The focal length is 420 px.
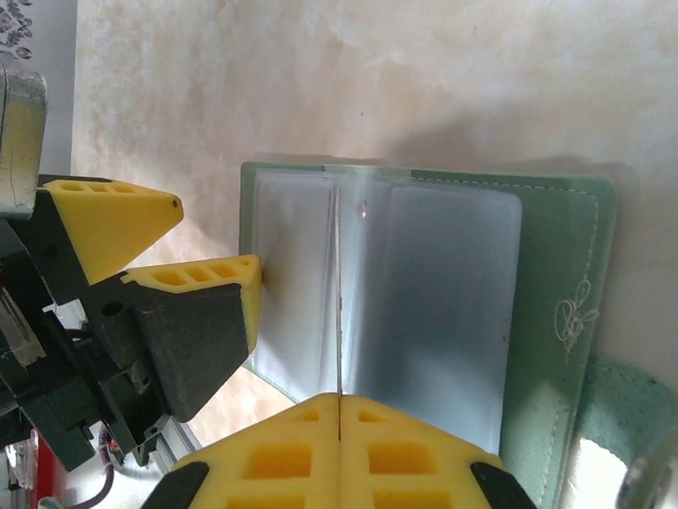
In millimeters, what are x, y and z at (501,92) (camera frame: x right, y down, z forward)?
(46, -47, 116)

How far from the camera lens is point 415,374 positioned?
0.445 feet

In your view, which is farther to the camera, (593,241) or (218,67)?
(218,67)

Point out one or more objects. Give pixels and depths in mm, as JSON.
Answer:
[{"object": "card holder", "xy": [551, 265], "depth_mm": 107}, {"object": "credit card", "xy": [339, 275], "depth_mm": 154}]

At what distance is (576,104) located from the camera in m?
0.10

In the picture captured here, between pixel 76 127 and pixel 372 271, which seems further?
pixel 76 127

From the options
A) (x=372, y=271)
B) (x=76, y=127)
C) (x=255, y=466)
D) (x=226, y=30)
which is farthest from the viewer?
(x=76, y=127)

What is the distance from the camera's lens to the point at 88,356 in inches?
5.35

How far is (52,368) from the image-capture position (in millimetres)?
130

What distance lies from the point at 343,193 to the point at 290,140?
4.9cm

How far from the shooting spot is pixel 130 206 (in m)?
0.21

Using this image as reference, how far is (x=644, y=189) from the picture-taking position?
93mm

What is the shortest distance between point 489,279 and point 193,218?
0.20m

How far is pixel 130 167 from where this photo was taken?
1.153ft

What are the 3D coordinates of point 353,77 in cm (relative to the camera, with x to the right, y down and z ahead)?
(0.5, -6.9, 15.8)

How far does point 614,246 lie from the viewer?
97mm

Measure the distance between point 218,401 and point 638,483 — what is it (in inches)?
8.28
